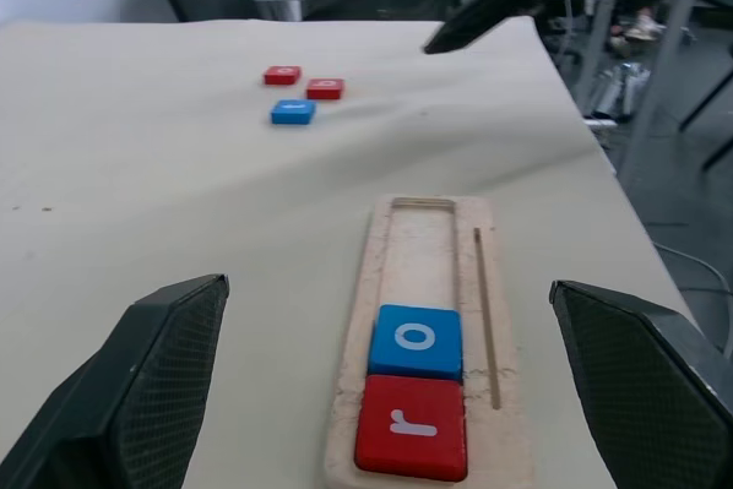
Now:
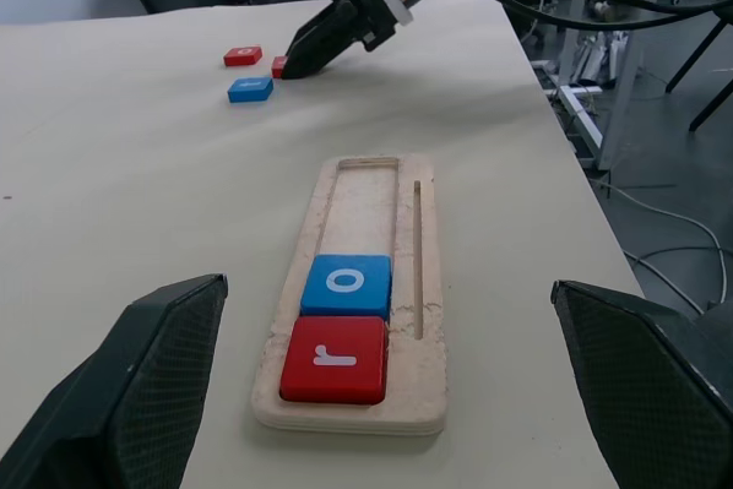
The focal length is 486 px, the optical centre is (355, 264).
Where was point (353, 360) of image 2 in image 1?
[433, 431]
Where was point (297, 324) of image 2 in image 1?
[368, 382]
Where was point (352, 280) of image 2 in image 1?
[422, 336]
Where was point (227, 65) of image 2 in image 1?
[266, 83]
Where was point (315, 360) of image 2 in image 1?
[392, 427]
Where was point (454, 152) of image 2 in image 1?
[506, 196]
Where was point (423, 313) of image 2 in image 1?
[498, 378]
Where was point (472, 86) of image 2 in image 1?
[519, 125]
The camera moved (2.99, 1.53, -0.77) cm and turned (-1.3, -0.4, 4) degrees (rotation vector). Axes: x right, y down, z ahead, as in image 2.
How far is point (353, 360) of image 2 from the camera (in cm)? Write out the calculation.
In image 1: (433, 431)
Lens distortion: small
With the camera's turn undone = (433, 431) rotated by (1.3, 0.4, -4) degrees = (447, 413)
Shift in x = 447 − 353 = 94 px
Pixels from centre = 447 − 355 = 92 px
Depth = (focal length × move right − pixels from centre × move ahead) / shift = (486 × 2.99 − 92 × (-0.77)) / 94 = (1453.14 − (-70.84)) / 94 = 1523.98 / 94 = 16.2 cm
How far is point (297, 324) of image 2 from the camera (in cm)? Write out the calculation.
In image 1: (368, 382)
Lens distortion: small
With the camera's turn undone = (368, 382) rotated by (1.3, 0.4, -4) degrees = (379, 369)
Shift in x = 379 − 297 = 82 px
Pixels from centre = 379 − 355 = 24 px
Depth = (focal length × move right − pixels from centre × move ahead) / shift = (486 × 2.99 − 24 × (-0.77)) / 82 = (1453.14 − (-18.48)) / 82 = 1471.62 / 82 = 17.9 cm
